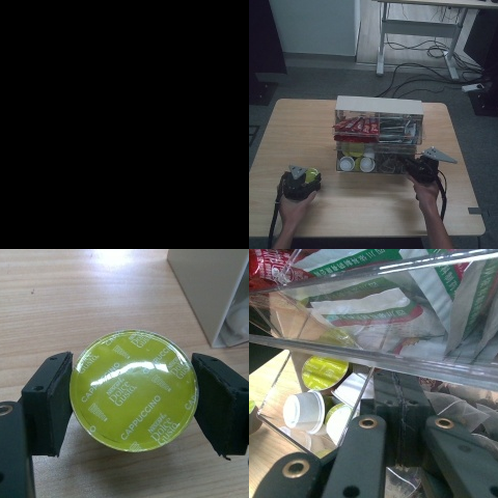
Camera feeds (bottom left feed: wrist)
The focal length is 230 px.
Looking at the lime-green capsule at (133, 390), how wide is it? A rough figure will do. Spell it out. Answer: five centimetres
